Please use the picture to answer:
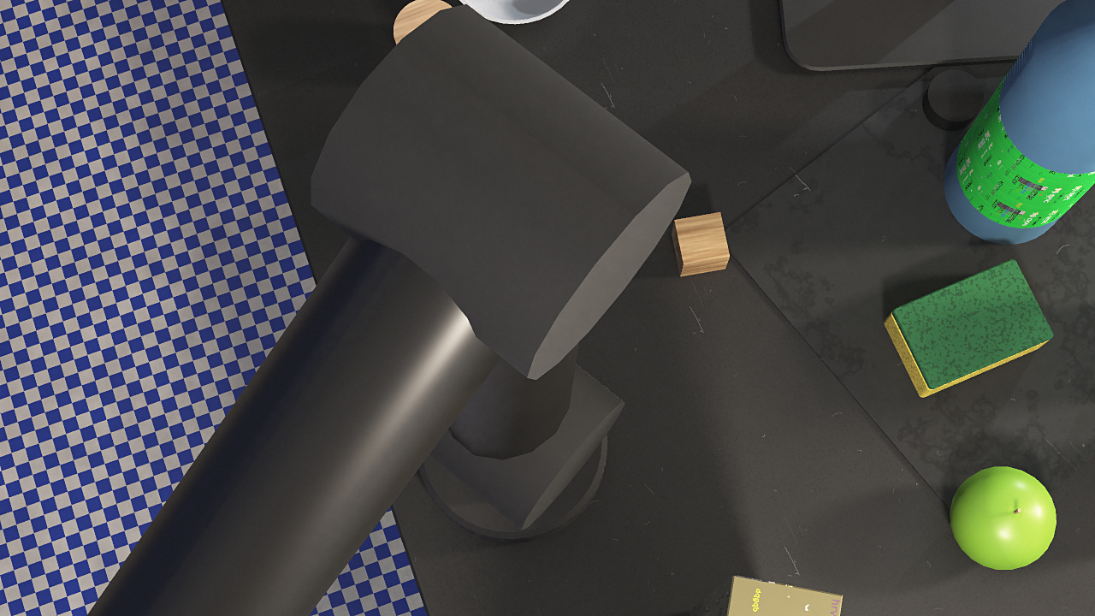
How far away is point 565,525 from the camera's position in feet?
3.620

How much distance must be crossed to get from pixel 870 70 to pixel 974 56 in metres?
0.076

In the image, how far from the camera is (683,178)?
1.966 ft

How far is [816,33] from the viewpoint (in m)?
1.185

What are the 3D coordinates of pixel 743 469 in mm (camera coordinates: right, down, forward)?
(137, 112, 1120)

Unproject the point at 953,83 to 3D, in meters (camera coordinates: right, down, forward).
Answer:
(0.294, -0.163, 1.164)

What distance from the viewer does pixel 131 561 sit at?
0.661m

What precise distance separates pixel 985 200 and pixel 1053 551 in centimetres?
24.5

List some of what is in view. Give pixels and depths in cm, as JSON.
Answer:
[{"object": "sponge", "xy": [967, 328], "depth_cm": 110.3}]

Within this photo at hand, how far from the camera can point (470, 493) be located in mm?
1083

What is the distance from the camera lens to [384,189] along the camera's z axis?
1.910 feet

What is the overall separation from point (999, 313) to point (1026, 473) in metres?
0.112

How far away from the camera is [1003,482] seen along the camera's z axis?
1055 millimetres

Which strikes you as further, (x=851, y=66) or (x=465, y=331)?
(x=851, y=66)

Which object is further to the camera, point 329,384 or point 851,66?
point 851,66

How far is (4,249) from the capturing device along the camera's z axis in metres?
1.952

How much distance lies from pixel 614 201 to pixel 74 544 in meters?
1.451

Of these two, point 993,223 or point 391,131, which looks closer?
point 391,131
